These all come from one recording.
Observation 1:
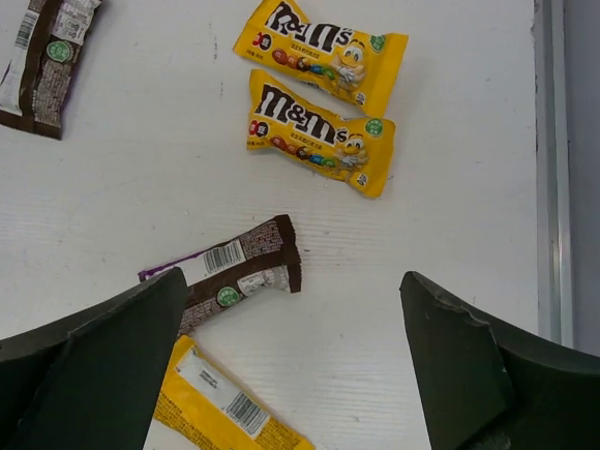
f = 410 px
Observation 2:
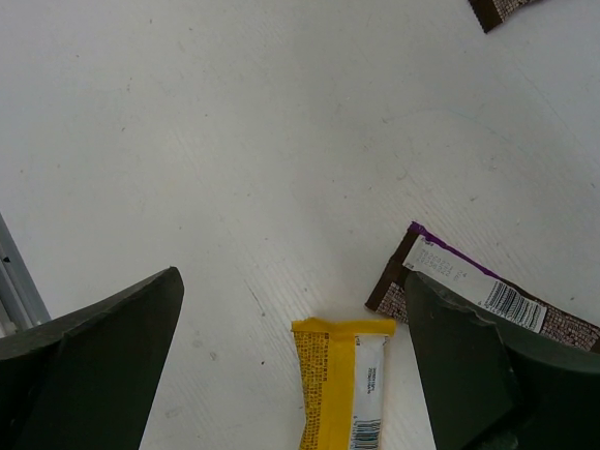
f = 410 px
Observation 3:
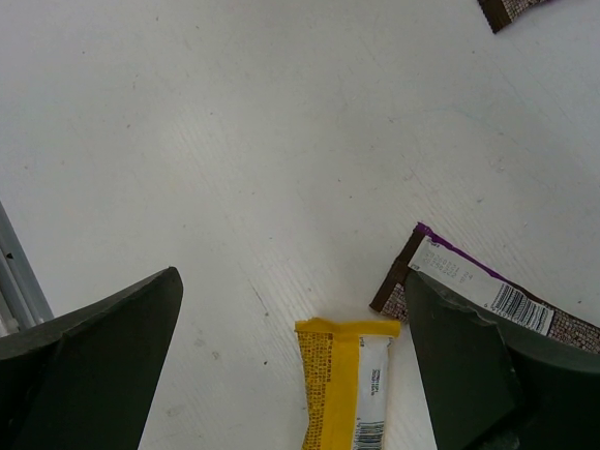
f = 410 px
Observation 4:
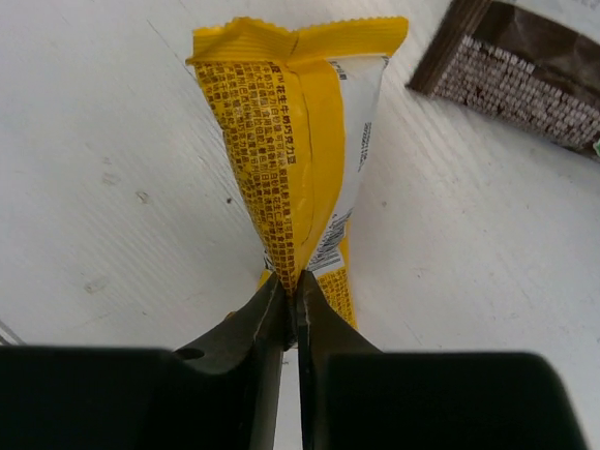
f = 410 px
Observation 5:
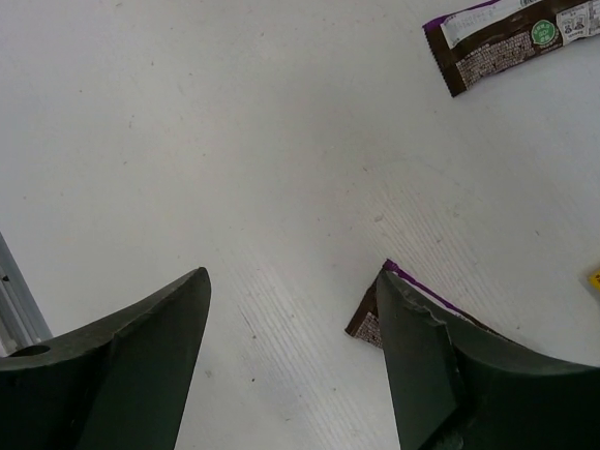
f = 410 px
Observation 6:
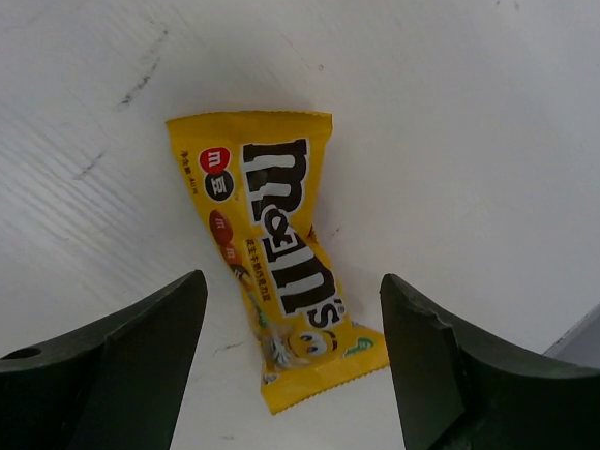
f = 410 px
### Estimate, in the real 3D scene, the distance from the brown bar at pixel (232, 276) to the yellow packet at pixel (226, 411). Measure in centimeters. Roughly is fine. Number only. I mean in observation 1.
10

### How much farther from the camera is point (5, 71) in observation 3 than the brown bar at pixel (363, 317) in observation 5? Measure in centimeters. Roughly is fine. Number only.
7

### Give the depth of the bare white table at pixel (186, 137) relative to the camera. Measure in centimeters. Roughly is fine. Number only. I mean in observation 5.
34

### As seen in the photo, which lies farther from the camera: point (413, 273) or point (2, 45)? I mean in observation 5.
point (2, 45)

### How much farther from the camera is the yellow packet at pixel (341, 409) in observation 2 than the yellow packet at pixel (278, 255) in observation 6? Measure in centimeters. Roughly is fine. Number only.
8

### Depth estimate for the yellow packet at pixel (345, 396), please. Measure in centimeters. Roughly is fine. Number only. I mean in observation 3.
23

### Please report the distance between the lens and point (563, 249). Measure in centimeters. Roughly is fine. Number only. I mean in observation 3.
24

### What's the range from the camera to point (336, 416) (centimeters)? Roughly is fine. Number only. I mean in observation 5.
30

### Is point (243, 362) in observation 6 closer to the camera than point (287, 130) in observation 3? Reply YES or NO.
YES

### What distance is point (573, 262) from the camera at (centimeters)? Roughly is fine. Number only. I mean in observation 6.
24

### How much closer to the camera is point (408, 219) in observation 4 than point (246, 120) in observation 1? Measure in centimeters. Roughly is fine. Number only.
18

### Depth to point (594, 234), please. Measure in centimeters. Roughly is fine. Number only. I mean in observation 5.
28

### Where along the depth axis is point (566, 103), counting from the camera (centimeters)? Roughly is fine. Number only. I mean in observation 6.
20

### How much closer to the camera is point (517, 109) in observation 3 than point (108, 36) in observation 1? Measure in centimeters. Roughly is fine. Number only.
10

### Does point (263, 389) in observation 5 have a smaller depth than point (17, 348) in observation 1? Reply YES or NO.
NO

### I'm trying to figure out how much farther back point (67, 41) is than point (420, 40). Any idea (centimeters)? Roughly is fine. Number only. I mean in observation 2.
8

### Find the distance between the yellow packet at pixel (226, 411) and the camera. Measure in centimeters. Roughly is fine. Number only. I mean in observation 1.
30

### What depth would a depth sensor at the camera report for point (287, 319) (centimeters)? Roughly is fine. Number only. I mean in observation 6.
16

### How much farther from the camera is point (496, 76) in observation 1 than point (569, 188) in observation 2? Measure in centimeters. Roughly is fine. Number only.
10

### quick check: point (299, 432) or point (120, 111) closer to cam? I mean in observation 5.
point (299, 432)

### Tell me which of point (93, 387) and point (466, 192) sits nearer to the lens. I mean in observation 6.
point (93, 387)

